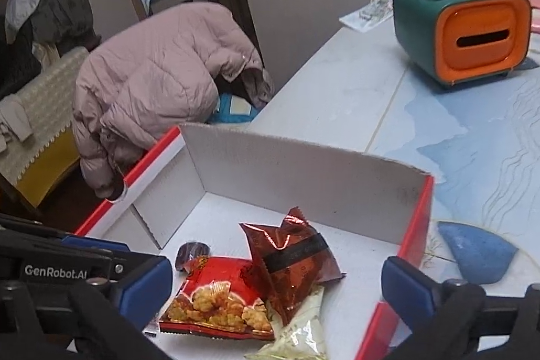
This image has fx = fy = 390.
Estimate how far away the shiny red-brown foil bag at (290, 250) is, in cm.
32.6
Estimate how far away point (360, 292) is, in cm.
34.5
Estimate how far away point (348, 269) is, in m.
0.367
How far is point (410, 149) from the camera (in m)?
0.471
